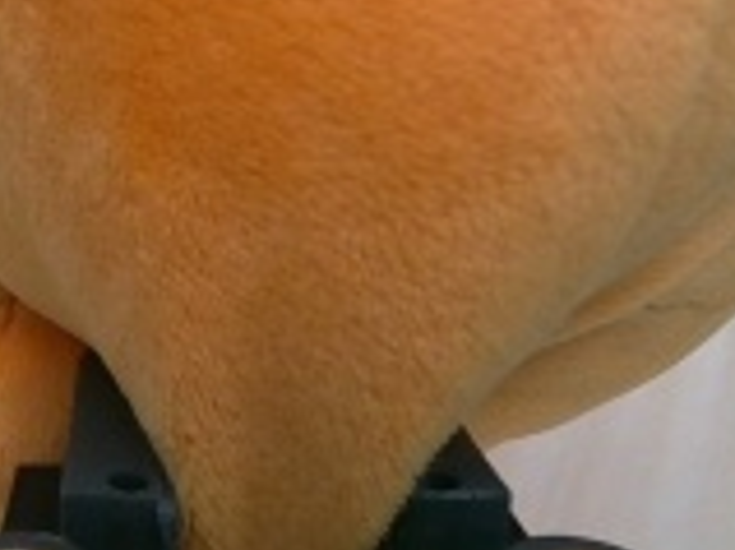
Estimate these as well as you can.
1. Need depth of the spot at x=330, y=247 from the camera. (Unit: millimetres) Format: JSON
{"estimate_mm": 73}
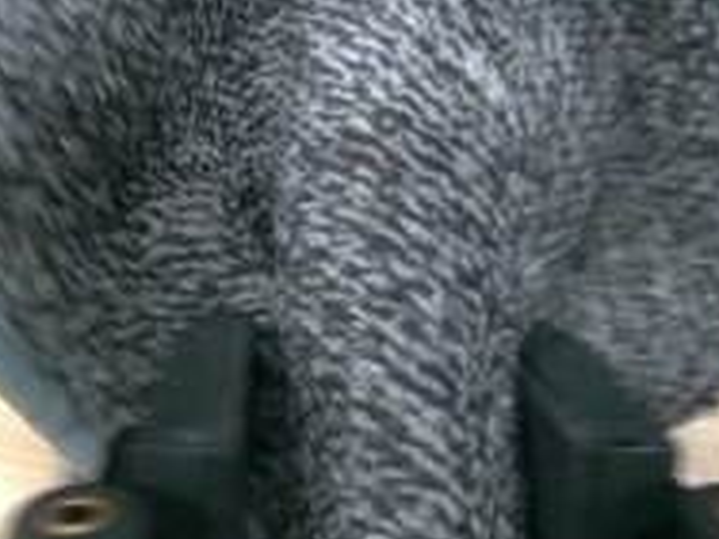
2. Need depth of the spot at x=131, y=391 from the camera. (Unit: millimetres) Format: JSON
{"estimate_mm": 110}
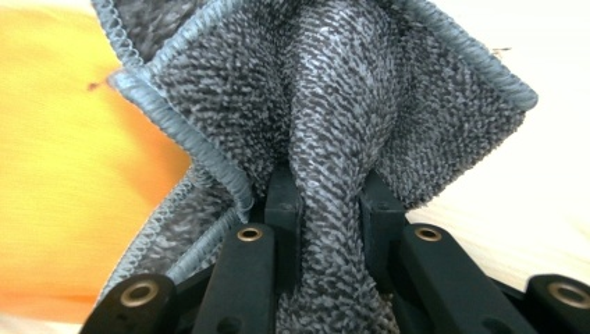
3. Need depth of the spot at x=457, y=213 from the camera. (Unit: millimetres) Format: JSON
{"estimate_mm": 151}
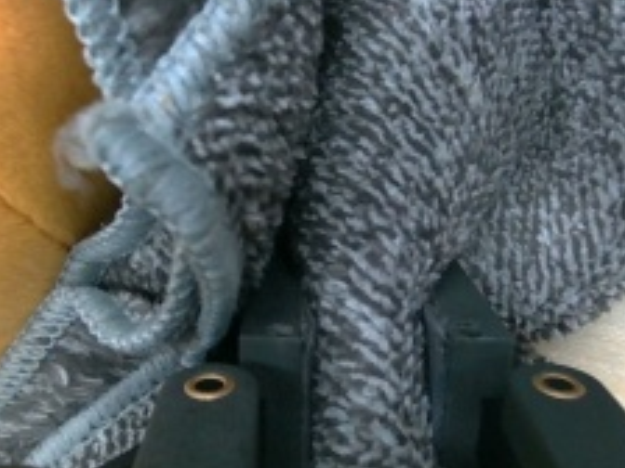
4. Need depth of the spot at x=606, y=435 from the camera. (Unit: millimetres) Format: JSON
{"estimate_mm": 61}
